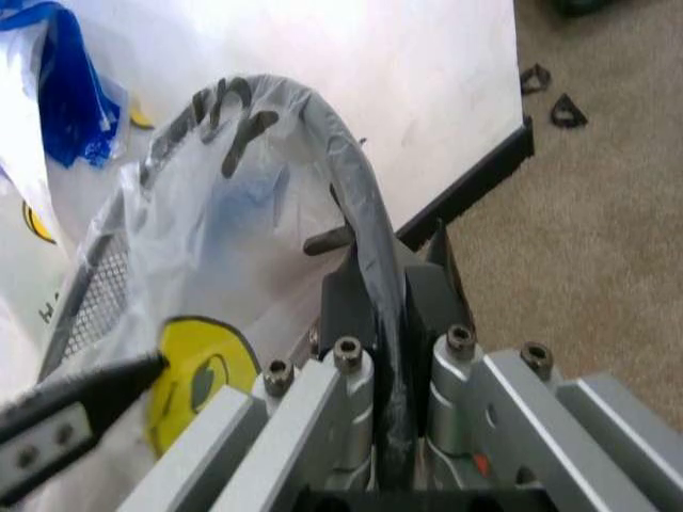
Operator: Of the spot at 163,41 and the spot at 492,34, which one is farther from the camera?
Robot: Farther: the spot at 492,34
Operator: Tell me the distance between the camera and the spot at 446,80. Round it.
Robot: Looks like 0.46 m.
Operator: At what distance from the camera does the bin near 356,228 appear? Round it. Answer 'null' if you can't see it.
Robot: I'd estimate 0.11 m.
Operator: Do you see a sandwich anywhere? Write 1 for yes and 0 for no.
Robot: 0
